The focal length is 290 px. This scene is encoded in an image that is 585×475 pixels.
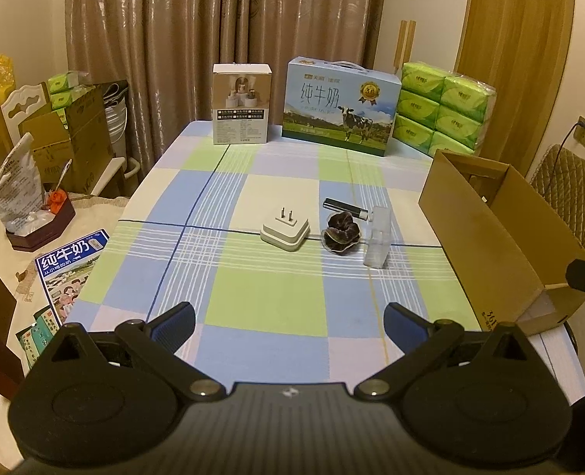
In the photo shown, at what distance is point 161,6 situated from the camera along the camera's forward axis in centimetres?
101.1

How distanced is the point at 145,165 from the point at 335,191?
1481 millimetres

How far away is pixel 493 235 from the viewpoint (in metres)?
0.324

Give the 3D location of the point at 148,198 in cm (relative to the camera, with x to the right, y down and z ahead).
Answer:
(-26.6, -7.2, 48.5)

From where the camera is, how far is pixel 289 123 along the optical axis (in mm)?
690

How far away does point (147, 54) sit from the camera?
1184 mm

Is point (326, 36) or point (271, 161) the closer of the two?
point (271, 161)

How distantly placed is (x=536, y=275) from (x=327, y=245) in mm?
303

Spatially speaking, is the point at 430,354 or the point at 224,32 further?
the point at 224,32

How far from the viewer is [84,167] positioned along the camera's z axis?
0.935 meters

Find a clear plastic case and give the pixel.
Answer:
[376, 238]

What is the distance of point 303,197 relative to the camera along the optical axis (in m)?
0.531

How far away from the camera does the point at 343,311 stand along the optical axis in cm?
35.4

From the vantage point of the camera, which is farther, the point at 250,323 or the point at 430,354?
the point at 250,323

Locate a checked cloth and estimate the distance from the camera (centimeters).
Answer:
[259, 298], 35.8 centimeters

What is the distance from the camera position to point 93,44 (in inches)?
43.60

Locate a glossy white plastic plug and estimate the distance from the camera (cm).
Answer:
(285, 231), 42.0 cm

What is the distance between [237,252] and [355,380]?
0.785 feet

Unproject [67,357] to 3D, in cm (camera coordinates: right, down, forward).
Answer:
(-7.2, 3.9, 6.5)

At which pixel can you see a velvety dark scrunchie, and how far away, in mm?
(341, 236), 422 mm

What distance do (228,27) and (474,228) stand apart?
1410 millimetres
